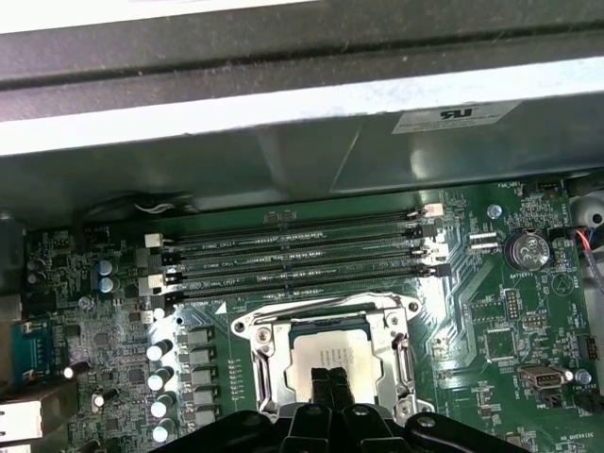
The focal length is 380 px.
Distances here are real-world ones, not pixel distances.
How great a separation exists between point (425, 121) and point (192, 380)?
166 mm

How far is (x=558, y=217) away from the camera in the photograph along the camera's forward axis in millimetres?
207

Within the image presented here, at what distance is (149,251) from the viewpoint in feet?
0.660

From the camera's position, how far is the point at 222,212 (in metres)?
0.205

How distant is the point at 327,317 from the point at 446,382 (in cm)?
7.4

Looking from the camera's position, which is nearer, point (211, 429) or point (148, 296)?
point (211, 429)

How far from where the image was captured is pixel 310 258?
20.2 centimetres

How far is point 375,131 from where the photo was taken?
106 mm

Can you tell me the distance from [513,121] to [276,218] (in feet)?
0.408

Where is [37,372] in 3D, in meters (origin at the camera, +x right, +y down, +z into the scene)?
(-0.137, 0.073, 0.192)

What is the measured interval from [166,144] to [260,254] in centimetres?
10.4

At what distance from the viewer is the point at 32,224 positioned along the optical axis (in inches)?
7.28

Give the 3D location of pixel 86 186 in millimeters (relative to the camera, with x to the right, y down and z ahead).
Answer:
(-80, -17, 139)

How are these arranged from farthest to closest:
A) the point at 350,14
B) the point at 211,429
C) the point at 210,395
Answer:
1. the point at 210,395
2. the point at 211,429
3. the point at 350,14

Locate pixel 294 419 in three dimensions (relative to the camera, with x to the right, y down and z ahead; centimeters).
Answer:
(-0.2, 5.0, 9.9)

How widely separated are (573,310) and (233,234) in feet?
0.627

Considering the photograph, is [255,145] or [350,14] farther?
[255,145]

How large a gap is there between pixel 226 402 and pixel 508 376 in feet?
0.499

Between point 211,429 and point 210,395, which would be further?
point 210,395

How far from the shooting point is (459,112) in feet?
0.318

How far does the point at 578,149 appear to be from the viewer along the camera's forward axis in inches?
6.39

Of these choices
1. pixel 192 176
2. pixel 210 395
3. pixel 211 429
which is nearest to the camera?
pixel 211 429

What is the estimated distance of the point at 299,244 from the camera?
0.203 meters
